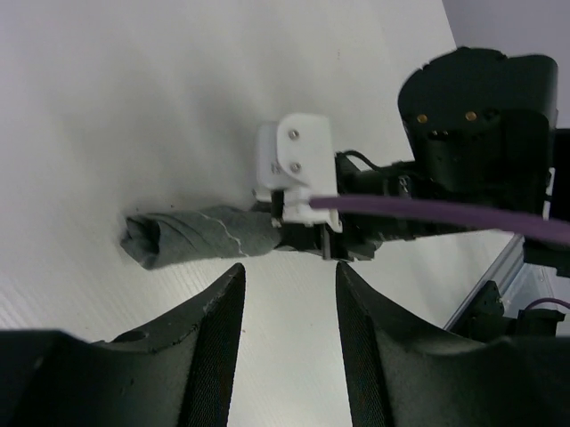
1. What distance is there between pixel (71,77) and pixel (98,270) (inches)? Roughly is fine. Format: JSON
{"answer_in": 6}
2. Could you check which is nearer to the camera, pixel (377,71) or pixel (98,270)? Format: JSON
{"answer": "pixel (98,270)"}
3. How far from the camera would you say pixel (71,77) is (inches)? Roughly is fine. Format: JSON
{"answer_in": 10}
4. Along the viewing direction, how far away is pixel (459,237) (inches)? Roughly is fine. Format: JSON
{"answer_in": 22}
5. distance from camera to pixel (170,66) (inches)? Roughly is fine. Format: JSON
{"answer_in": 12}
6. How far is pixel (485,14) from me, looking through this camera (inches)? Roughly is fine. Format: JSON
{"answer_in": 23}
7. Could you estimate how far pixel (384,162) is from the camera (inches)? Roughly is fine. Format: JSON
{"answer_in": 18}
